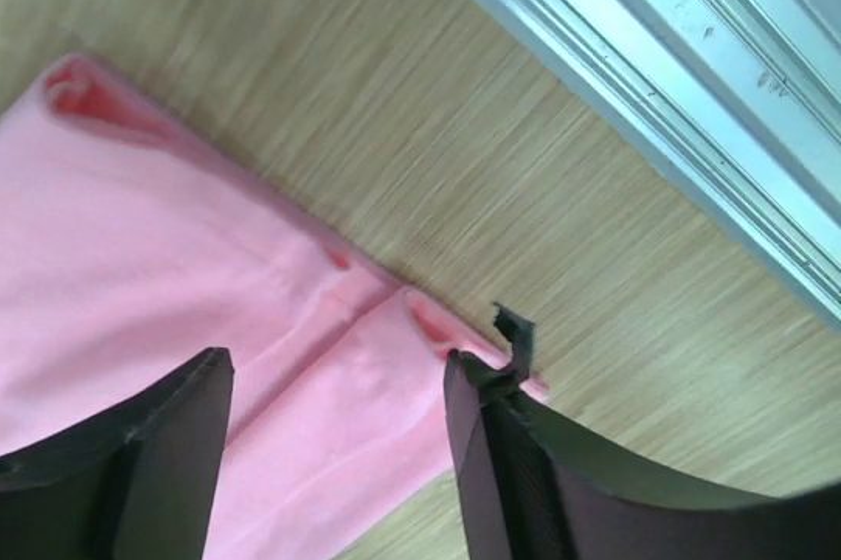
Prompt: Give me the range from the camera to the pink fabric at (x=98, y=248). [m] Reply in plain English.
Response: The range from the camera to the pink fabric is 0.203 m.

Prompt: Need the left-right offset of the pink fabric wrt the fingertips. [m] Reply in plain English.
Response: Taken left-right from the claw, the pink fabric is located 0.081 m to the left.

